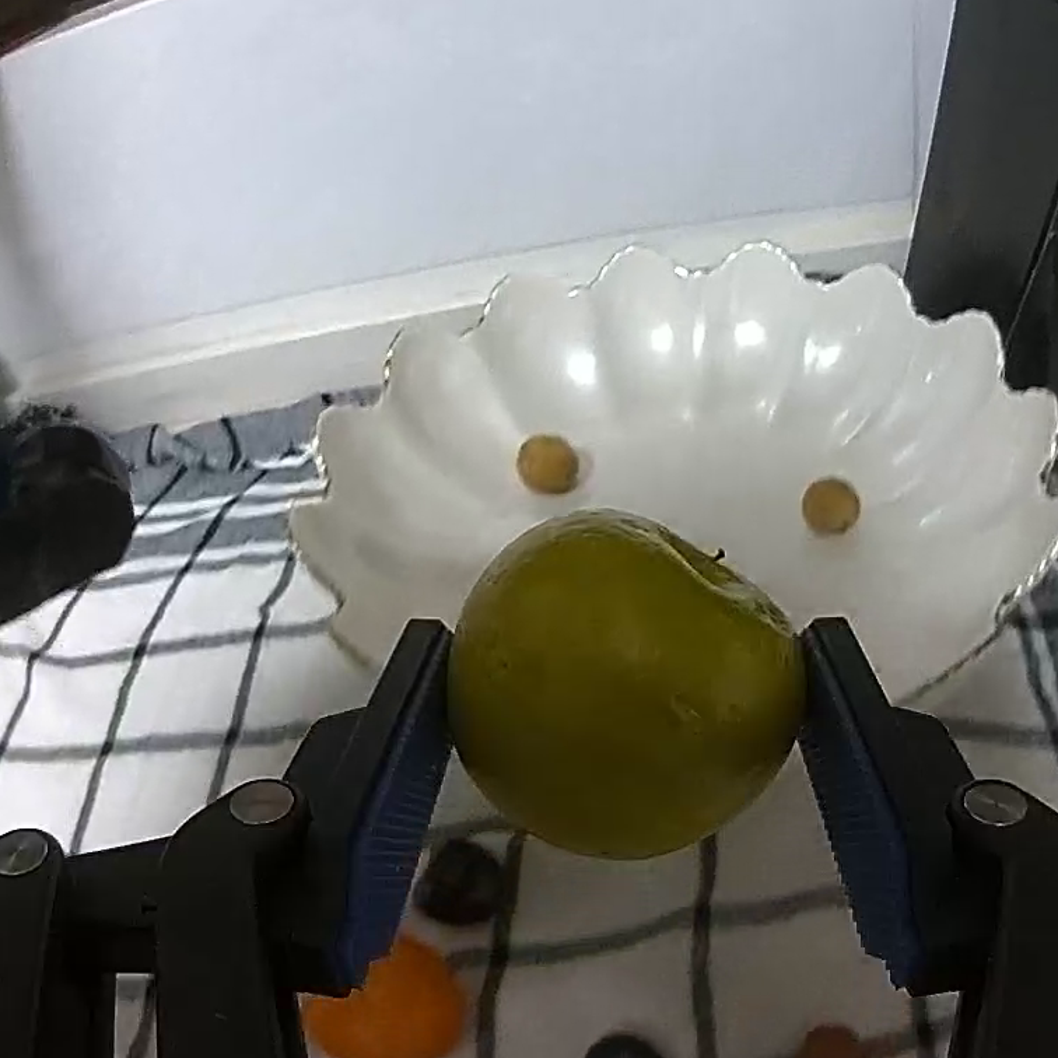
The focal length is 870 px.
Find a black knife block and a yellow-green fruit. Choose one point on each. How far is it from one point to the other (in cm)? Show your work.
Black knife block: pixel (1020, 209), depth ≈ 31.0 cm
Yellow-green fruit: pixel (624, 689), depth ≈ 9.9 cm
Offset in the image plane ≈ 19.2 cm
Depth offset = 31.0 − 9.9 = 21.1 cm
Distance = √(offset in the image plane² + depth offset²) = √(19.2² + 21.1²) = 28.5 cm
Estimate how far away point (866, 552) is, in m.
0.33
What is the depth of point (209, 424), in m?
0.46
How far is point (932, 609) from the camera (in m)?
0.28
